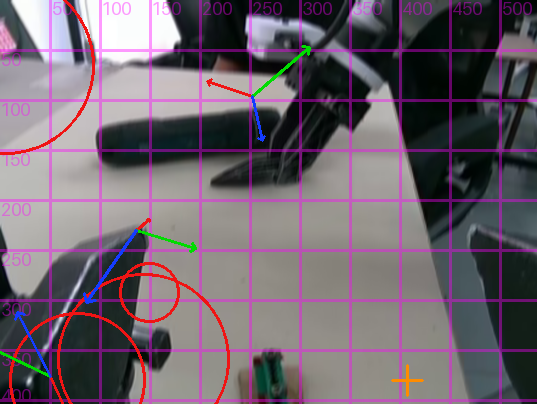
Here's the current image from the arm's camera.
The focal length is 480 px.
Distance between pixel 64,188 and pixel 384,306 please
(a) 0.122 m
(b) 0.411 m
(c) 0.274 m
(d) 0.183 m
c
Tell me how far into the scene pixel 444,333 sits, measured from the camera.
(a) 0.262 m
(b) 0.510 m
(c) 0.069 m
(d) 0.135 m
a
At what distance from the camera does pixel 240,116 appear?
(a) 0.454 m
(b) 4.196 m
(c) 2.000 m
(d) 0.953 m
a
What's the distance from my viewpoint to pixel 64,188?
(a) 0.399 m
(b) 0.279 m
a
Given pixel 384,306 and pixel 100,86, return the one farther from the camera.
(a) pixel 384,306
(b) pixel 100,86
b
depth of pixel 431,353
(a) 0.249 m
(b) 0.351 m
a
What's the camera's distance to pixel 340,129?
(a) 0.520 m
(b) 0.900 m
a
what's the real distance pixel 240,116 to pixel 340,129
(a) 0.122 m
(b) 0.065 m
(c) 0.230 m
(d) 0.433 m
a
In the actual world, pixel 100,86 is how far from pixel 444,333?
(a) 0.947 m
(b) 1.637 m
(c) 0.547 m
c
